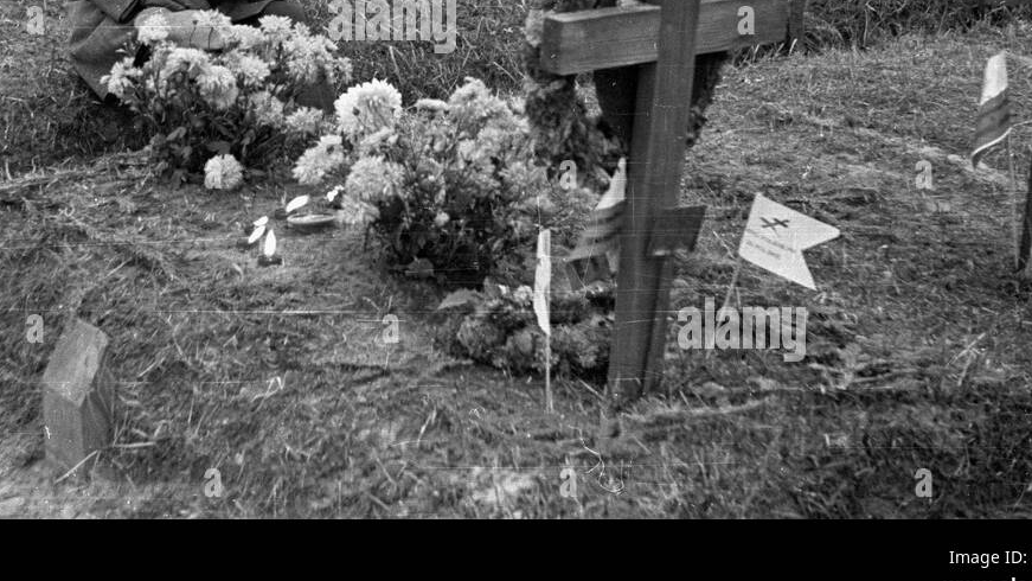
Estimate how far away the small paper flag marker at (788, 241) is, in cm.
348.8
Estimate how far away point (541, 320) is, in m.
3.438
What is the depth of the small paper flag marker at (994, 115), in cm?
400.4
